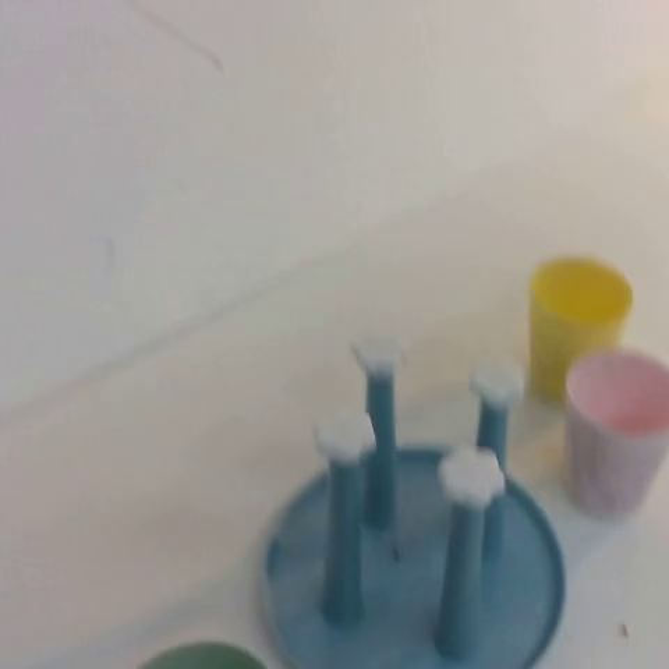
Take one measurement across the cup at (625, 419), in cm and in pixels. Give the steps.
True size ≈ 11.0 cm
Edges: (625, 351), (625, 514)
Apparent size = 514 − 351 = 163 px
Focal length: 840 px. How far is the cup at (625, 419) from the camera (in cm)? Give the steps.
Depth = focal length × true size / apparent size = 840 × 11.0 / 163 = 56.7 cm
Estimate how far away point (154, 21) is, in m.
0.568
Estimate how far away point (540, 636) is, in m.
0.501
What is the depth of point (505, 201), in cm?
87.6
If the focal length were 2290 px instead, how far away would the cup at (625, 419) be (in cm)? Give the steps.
Depth = focal length × true size / apparent size = 2290 × 11.0 / 163 = 154.5 cm
